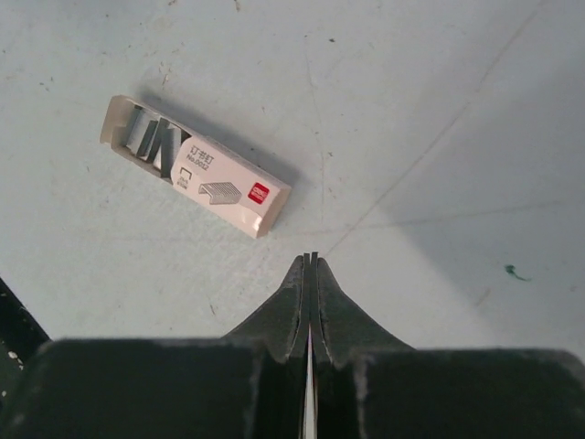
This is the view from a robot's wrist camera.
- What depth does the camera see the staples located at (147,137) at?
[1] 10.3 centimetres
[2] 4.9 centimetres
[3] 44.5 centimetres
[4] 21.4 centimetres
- 4
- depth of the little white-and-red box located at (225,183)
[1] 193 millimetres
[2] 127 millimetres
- 1
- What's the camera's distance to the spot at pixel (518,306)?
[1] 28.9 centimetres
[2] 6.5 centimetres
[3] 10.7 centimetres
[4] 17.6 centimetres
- 4
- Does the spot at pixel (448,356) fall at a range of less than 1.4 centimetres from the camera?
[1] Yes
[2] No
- 2
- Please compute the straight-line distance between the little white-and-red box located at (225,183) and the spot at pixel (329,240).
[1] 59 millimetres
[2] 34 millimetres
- 1
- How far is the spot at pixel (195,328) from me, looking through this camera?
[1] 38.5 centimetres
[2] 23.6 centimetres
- 2
